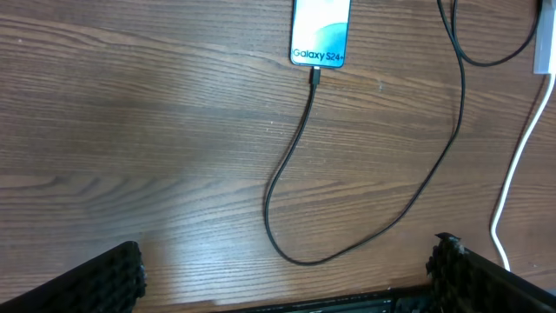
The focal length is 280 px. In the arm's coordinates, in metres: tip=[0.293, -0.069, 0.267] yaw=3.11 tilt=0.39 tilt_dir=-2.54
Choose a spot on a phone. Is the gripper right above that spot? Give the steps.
Phone: pixel (321, 16)
Where the gripper would land: (208, 135)
Gap right in the picture ≈ 0.144 m
Gap up in the picture ≈ 0.147 m
Picture right, in the arm's axes = (cos(yaw), sin(yaw)) = (cos(3.11), sin(3.11)) = (-1.000, 0.032)
Picture up, in the arm's axes = (-sin(yaw), cos(yaw)) = (-0.032, -1.000)
Move = gap right × picture right + gap up × picture up = 0.144 × (-1.000, 0.032) + 0.147 × (-0.032, -1.000) = (-0.149, -0.142) m
Goal = tip + move = (0.293, -0.069) + (-0.149, -0.142) = (0.144, -0.211) m
Distance to move = √((-0.149)² + (-0.142)²) = 0.206 m
Lined up (within 0.02 m)? 0.206 ≥ 0.02, so no
